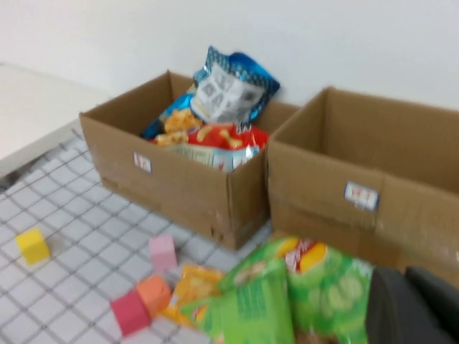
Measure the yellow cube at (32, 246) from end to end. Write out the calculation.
Real size ≈ 5.0 cm
Edge pixels: (25, 231), (40, 261)
Apparent size = sqrt((40 - 25)^2 + (261 - 231)^2) = 34 px
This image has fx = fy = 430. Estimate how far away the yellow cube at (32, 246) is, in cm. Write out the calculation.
Depth = focal length * real size / apparent size = 430 * 5.0 / 34 = 63.2 cm
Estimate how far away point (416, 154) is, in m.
0.617
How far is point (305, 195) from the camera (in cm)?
54.0
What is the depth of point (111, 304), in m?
0.542
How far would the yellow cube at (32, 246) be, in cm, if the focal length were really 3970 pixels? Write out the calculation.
Depth = focal length * real size / apparent size = 3970 * 5.0 / 34 = 583.8 cm
